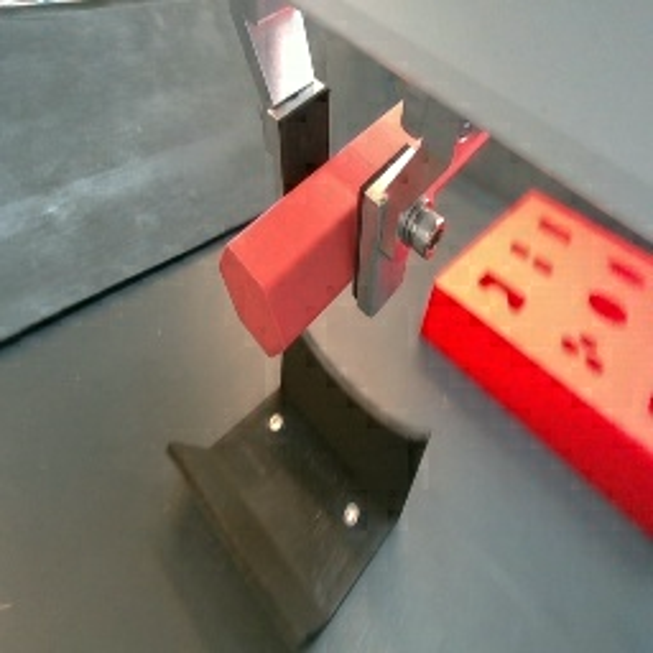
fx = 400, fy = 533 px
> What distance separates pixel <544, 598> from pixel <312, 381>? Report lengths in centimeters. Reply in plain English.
From pixel <544, 598> to pixel <312, 381> it is 18.8 centimeters.
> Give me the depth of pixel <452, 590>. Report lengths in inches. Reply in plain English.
From the viewpoint of this photo, pixel <452, 590> is 10.0 inches away.
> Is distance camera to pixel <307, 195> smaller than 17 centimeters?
yes
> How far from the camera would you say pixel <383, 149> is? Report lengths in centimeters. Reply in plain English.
In camera coordinates, pixel <383, 149> has a depth of 14.0 centimeters.
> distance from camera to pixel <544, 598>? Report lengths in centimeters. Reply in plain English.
The estimated depth of pixel <544, 598> from the camera is 25.9 centimeters.
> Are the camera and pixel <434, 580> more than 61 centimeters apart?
no
